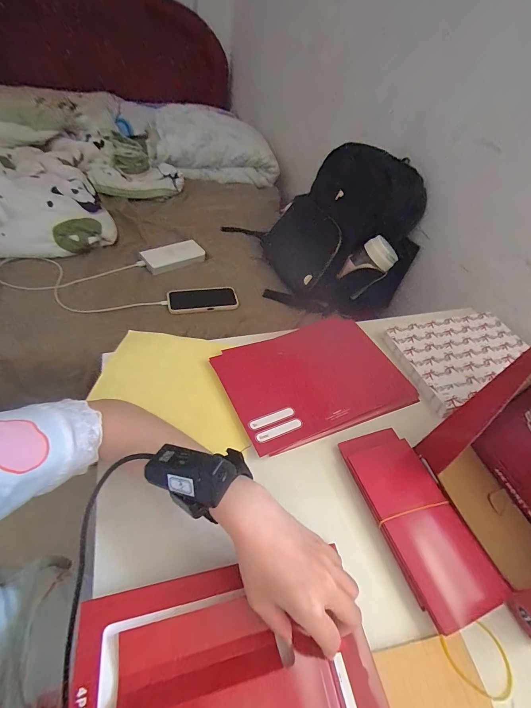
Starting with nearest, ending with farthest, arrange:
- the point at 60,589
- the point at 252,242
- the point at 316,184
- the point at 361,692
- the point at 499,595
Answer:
the point at 361,692 < the point at 499,595 < the point at 60,589 < the point at 316,184 < the point at 252,242

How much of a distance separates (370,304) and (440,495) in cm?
61.7

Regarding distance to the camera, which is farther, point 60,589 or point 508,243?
point 508,243

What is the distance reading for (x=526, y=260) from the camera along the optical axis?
598 millimetres

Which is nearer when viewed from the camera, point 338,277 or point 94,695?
point 94,695

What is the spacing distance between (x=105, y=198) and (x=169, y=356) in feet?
2.910

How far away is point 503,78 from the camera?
2.083ft

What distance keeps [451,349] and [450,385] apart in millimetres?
90

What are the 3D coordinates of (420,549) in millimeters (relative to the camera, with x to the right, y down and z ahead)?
(160, 203, 326)

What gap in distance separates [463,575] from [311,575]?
7.18 inches

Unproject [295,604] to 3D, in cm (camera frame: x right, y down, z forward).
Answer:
(2.2, 18.4, 23.1)

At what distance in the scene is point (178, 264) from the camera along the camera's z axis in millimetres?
889

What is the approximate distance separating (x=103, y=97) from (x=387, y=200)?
1584 millimetres

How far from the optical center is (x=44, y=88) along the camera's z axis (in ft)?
5.102

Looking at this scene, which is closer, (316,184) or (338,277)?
(338,277)

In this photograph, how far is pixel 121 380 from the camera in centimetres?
45.8

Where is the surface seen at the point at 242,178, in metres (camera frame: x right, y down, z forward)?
(-0.099, -0.749, 1.339)

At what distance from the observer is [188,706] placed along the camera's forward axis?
0.755ft

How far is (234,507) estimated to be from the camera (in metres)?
0.260

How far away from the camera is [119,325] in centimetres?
67.6

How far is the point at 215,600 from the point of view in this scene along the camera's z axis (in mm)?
274

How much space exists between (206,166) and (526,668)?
153.2cm

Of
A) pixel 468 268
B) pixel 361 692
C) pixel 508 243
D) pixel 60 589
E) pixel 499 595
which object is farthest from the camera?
pixel 468 268
